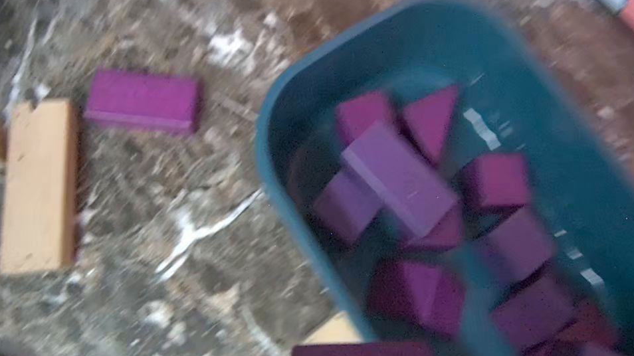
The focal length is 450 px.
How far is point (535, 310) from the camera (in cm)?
26.0
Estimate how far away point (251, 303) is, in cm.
25.4
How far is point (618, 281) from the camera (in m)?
0.272
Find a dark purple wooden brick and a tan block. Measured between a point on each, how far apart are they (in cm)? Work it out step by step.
Dark purple wooden brick: pixel (381, 157), depth ≈ 24.2 cm
Tan block: pixel (39, 212), depth ≈ 23.5 cm
Difference across the image ≈ 18.2 cm
Depth difference = 24.2 - 23.5 = 0.7 cm
Straight-line distance = √(difference across the image² + depth difference²) = √(18.2² + 0.7²) = 18.2 cm
